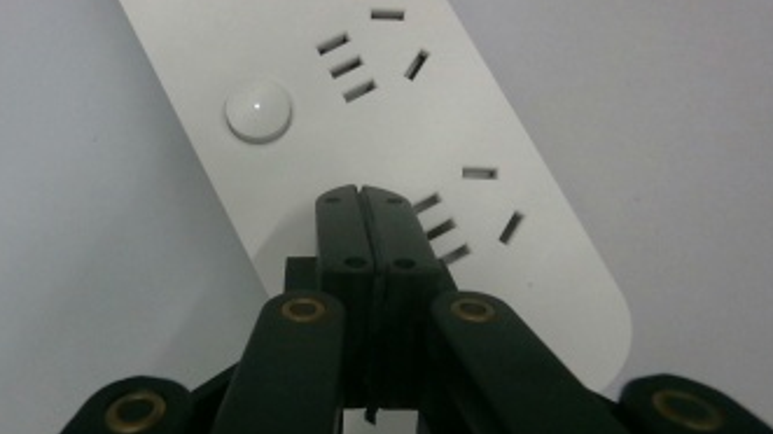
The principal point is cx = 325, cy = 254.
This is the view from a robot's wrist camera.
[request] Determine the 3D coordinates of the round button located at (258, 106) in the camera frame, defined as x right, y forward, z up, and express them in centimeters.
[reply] (-1.5, 11.1, 3.3)
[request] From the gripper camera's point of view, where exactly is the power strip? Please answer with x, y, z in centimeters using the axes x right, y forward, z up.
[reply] (0.1, 11.3, 3.8)
